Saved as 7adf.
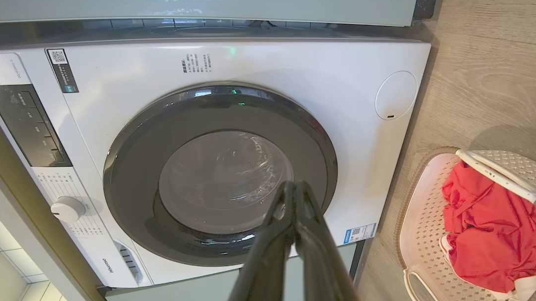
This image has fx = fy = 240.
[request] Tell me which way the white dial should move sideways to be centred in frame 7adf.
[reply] Right
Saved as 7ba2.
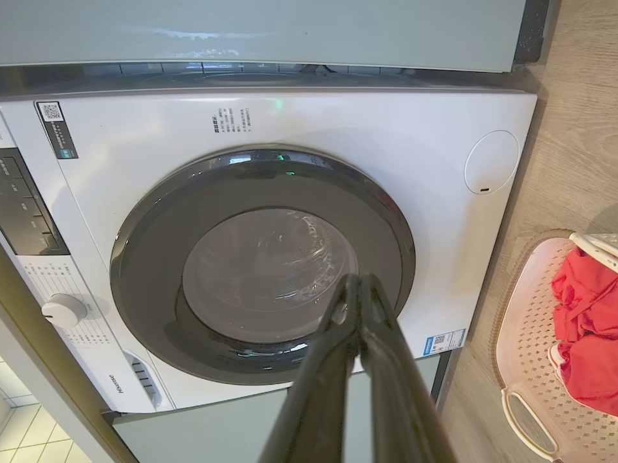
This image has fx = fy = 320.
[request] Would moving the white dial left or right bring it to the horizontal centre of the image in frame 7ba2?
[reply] Right
